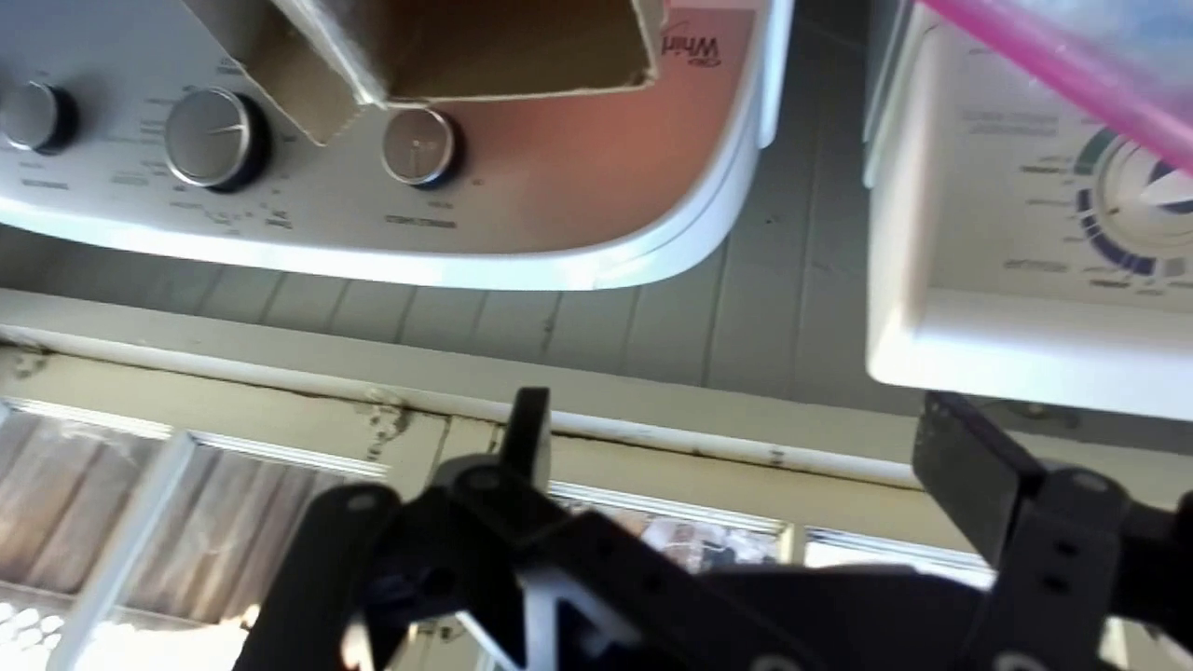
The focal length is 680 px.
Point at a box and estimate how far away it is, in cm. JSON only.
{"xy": [337, 57], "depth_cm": 25.1}
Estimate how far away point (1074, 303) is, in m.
0.375
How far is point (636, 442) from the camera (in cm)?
65.4
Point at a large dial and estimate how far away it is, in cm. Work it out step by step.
Pixel: (217, 131)
Edge pixels: (165, 140), (268, 140)
Apparent size = 268 - 165 = 103 px
Physical size ≈ 7.0 cm
Depth = focal length × physical size / apparent size = 680 × 7.0 / 103 = 46.2 cm
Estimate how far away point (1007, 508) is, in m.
0.125
